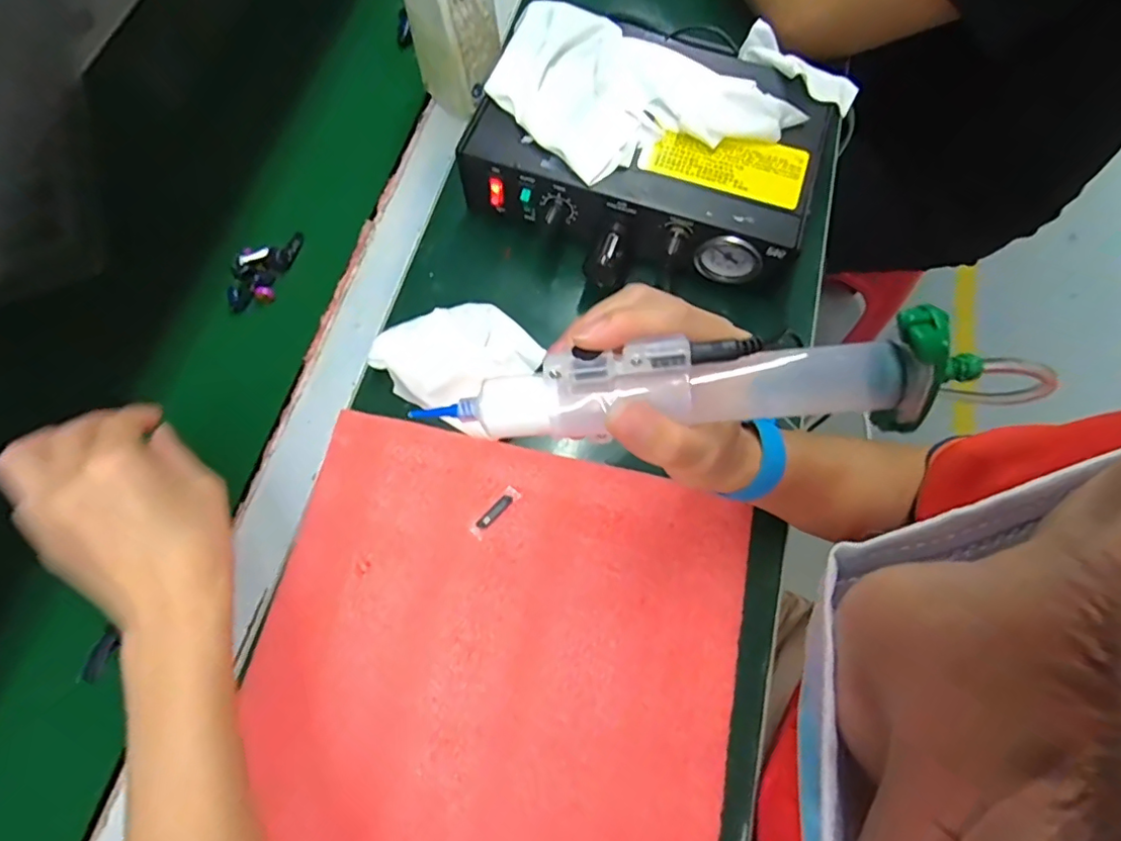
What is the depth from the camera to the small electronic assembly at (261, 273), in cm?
41.0
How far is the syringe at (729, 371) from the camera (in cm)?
21.6
